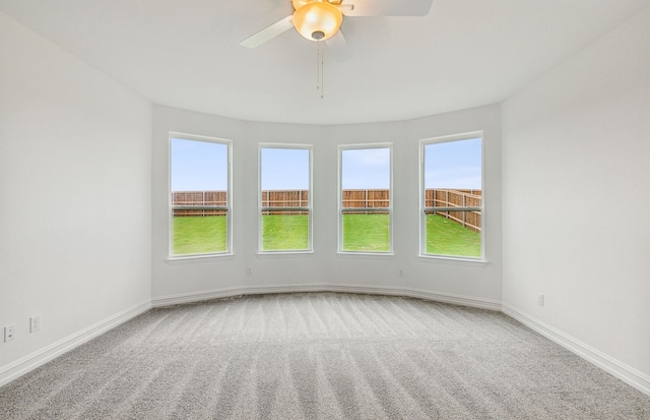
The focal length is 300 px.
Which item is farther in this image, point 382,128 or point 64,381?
point 382,128

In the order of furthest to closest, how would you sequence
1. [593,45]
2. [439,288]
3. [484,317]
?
[439,288] > [484,317] > [593,45]

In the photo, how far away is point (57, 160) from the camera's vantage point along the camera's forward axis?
2650mm

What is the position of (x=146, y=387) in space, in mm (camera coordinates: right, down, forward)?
(-1265, 1261, 2158)

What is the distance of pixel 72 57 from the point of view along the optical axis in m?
2.79

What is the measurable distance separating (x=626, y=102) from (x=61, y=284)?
4869 mm

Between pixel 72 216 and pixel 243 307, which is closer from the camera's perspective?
pixel 72 216

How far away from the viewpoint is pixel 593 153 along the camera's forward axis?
258 centimetres

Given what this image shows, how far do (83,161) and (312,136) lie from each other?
2964 mm

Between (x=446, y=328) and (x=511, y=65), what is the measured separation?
8.93 feet

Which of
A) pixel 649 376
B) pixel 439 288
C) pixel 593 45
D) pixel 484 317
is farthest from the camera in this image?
pixel 439 288

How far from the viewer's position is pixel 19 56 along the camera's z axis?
234 cm

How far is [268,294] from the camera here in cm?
465

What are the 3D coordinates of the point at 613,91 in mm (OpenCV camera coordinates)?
(2277, -936, 2396)

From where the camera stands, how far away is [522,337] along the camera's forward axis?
3.06 meters

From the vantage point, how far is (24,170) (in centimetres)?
238

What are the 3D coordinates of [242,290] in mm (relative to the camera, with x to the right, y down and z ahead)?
(-1260, 1221, 4629)

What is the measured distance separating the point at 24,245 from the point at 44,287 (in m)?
0.40

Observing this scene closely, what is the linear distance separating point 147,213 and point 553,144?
4723 mm

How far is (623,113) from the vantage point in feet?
7.63

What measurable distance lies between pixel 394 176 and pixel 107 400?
13.3 ft

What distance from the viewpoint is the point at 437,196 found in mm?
4453

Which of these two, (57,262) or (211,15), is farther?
(57,262)
